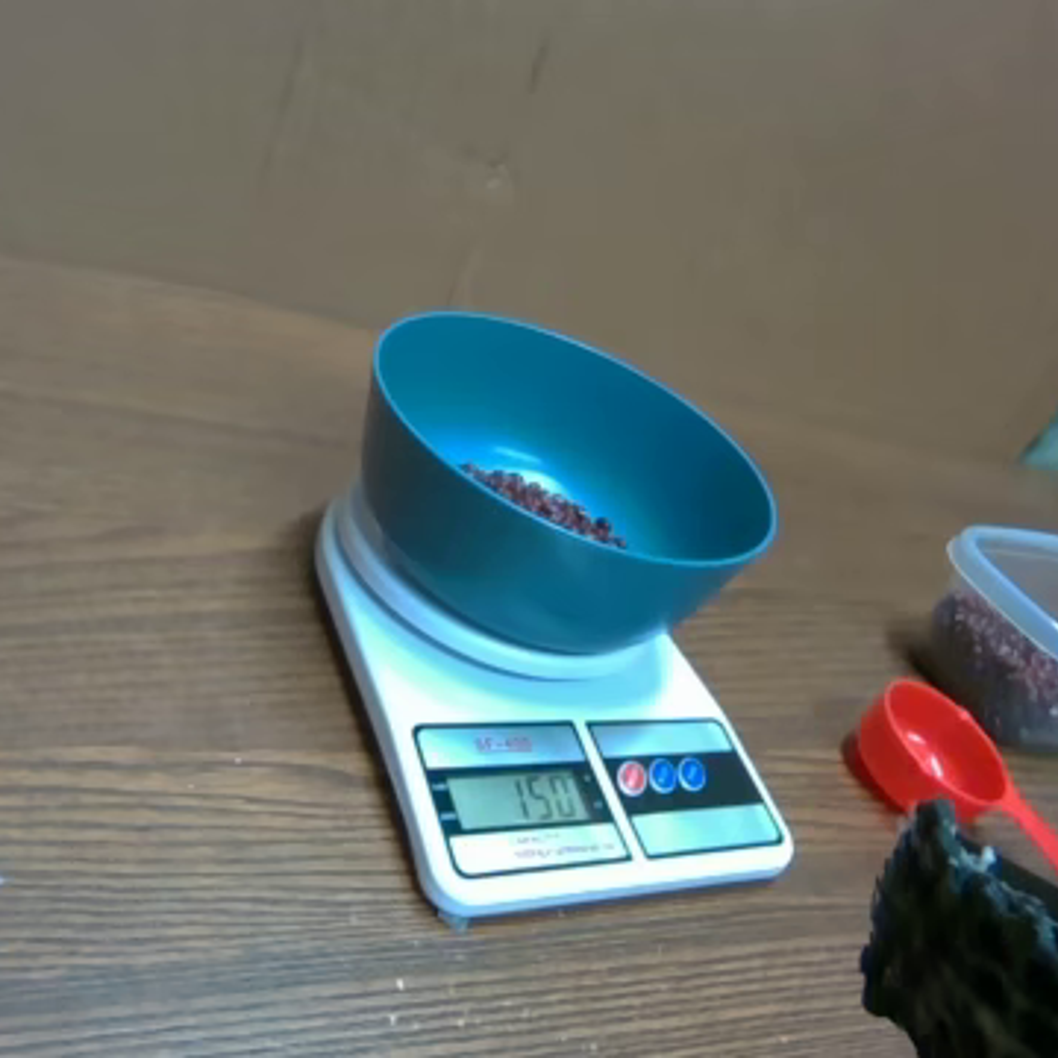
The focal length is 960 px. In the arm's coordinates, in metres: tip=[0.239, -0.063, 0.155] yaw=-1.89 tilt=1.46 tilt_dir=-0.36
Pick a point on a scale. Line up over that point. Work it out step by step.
Scale: at (577, 789)
Going straight down, the gripper lands: below the picture
Offset right in the picture ≈ 0.108 m
Offset up in the picture ≈ 0.170 m
Picture right, in the arm's axes = (cos(yaw), sin(yaw)) = (cos(-1.89), sin(-1.89)) = (-0.314, -0.949)
Picture up, in the arm's axes = (-sin(yaw), cos(yaw)) = (0.949, -0.314)
Move = offset right · picture right + offset up · picture up = 0.108 · (-0.314, -0.949) + 0.170 · (0.949, -0.314) = (0.127, -0.156) m
New position = tip + move = (0.239, -0.063) + (0.127, -0.156) = (0.366, -0.219) m
Distance to move = √(0.127² + (-0.156)²) = 0.201 m
Lined up before the move (within 0.02 m)? 0.201 ≥ 0.02, so no
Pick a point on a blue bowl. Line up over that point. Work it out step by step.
Blue bowl: at (501, 398)
Going straight down, the gripper lands: below the picture
Offset right in the picture ≈ 0.063 m
Offset up in the picture ≈ 0.342 m
Picture right, in the arm's axes = (cos(yaw), sin(yaw)) = (cos(-1.89), sin(-1.89)) = (-0.314, -0.949)
Picture up, in the arm's axes = (-sin(yaw), cos(yaw)) = (0.949, -0.314)
Move = offset right · picture right + offset up · picture up = 0.063 · (-0.314, -0.949) + 0.342 · (0.949, -0.314) = (0.305, -0.167) m
New position = tip + move = (0.239, -0.063) + (0.305, -0.167) = (0.544, -0.230) m
Distance to move = √(0.305² + (-0.167)²) = 0.348 m
Lined up before the move (within 0.02 m)? 0.348 ≥ 0.02, so no
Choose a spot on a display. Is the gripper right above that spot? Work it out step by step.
Display: at (518, 797)
Going straight down, the gripper lands: below the picture
Offset right in the picture ≈ 0.085 m
Offset up in the picture ≈ 0.160 m
Picture right, in the arm's axes = (cos(yaw), sin(yaw)) = (cos(-1.89), sin(-1.89)) = (-0.314, -0.949)
Picture up, in the arm's axes = (-sin(yaw), cos(yaw)) = (0.949, -0.314)
Move = offset right · picture right + offset up · picture up = 0.085 · (-0.314, -0.949) + 0.160 · (0.949, -0.314) = (0.125, -0.131) m
New position = tip + move = (0.239, -0.063) + (0.125, -0.131) = (0.364, -0.194) m
Distance to move = √(0.125² + (-0.131)²) = 0.181 m
Lined up (within 0.02 m)? 0.181 ≥ 0.02, so no
